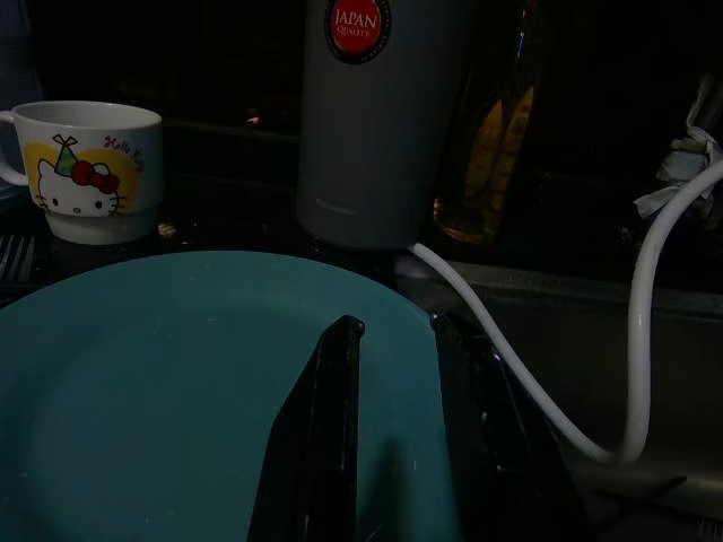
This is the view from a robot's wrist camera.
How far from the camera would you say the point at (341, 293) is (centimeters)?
Roughly 27.4 cm
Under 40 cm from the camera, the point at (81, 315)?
Yes
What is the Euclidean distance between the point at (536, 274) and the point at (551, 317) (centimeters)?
Roughly 4.2 cm
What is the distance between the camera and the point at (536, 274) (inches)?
Roughly 16.8 in
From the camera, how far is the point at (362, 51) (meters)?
Roughly 0.304 m
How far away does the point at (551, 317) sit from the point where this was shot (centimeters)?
Roughly 42.2 cm
